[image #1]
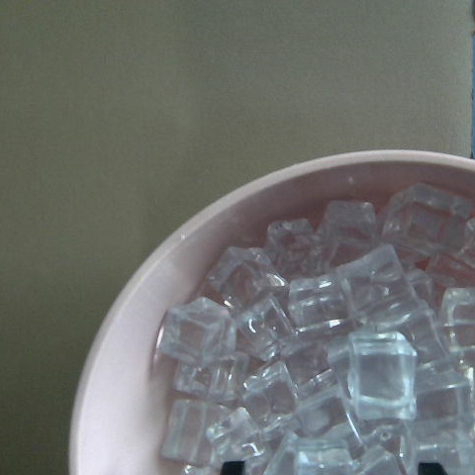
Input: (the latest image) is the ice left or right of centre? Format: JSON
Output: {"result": "right"}
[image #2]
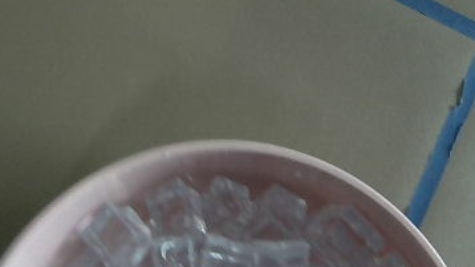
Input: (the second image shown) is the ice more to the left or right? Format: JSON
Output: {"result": "left"}
